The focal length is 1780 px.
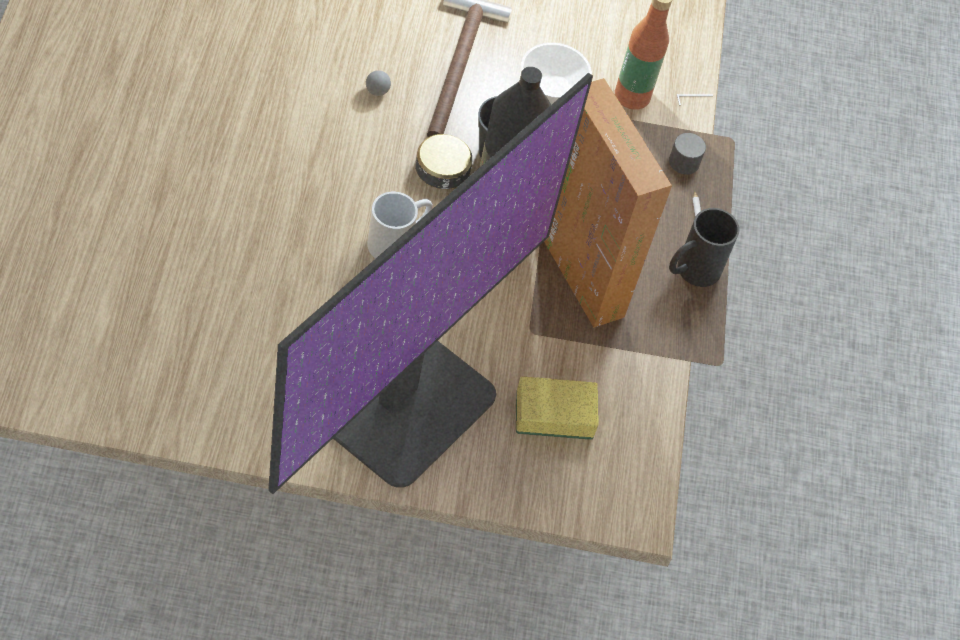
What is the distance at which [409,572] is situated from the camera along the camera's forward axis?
3.006 m

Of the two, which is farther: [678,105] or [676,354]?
[678,105]

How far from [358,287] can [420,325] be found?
11.10 inches

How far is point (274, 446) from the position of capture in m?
2.134

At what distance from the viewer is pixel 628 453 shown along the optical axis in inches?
98.07

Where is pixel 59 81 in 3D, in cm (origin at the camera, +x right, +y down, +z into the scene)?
(-64.4, -36.5, 272.0)

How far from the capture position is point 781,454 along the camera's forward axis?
322.9 cm

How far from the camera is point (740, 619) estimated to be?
3038mm

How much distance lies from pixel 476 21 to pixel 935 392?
116.7 cm

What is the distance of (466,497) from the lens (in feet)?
7.940

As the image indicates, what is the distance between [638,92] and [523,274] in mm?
385

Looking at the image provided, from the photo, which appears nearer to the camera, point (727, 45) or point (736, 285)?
point (736, 285)

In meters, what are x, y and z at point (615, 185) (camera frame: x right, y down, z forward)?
(0.182, -0.181, 2.385)

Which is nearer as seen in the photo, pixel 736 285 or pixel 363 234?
pixel 363 234

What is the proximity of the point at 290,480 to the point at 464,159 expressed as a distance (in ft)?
1.949

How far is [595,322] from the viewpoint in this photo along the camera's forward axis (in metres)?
2.586

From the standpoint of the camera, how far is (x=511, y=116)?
2469 millimetres
